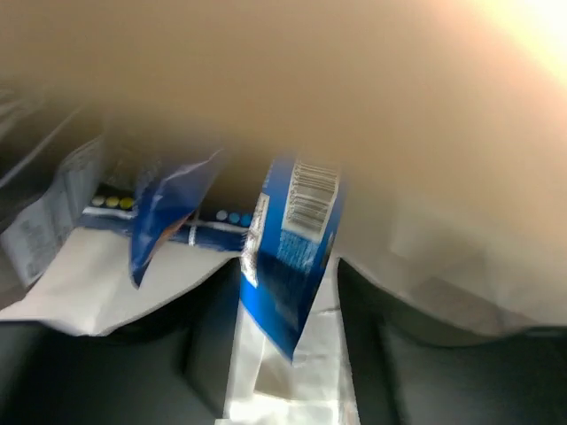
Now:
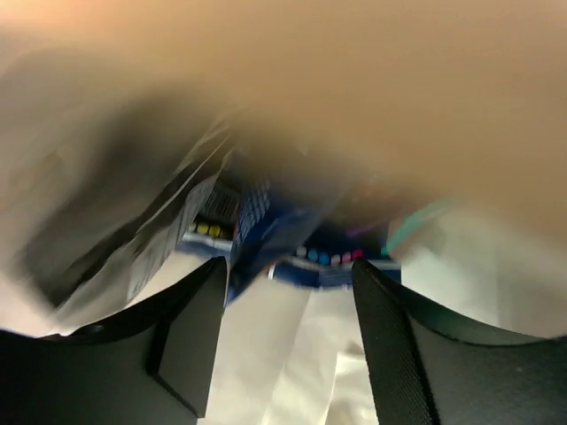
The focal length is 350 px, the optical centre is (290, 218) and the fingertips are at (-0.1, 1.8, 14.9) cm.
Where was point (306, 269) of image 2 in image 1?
[227, 232]
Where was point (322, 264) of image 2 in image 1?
[244, 225]
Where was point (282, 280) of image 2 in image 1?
[204, 246]
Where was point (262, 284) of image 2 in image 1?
[183, 251]
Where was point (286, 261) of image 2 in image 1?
[207, 226]
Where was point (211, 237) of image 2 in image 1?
[122, 210]
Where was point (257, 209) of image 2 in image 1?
[150, 170]
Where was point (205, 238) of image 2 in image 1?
[116, 212]
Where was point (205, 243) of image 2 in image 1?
[117, 216]
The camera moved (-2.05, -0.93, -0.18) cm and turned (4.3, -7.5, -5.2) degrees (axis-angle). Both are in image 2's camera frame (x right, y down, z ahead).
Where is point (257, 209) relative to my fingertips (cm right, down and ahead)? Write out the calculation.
Match in image 1: (150, 170)
Lens distortion: small
Corrected for the turn = (150, 170) rotated by (-4.3, 7.5, 5.2) degrees = (205, 188)
Parallax in x = 205 − 257 = -52 px
Pixels from centre = 205 − 290 = -85 px
Depth = (focal length × move right − pixels from centre × move ahead) / parallax = (350 × (-2.05) − (-85) × (-0.18)) / (-52) = (-717.5 − 15.3) / (-52) = -732.8 / (-52) = 14.1 cm
Right of the camera = (x − centre x) × depth / focal length = (257 − 290) × 14.1 / 350 = -1.3 cm
Down from the camera = (y − centre y) × depth / focal length = (209 − 218) × 14.1 / 350 = -0.4 cm
From the fingertips = (right, down, depth) − fingertips = (-1.3, -0.4, 14.1) − (-0.1, 1.8, 14.9) = (-1.2, -2.2, -0.8) cm
Between the fingers? no
